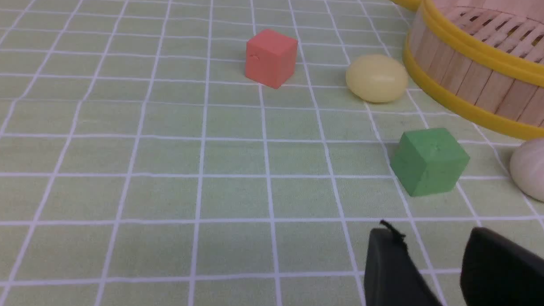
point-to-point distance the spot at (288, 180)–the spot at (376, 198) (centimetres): 6
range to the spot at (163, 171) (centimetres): 28
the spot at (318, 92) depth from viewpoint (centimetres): 37
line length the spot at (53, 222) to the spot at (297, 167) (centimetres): 16
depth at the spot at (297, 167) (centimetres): 30
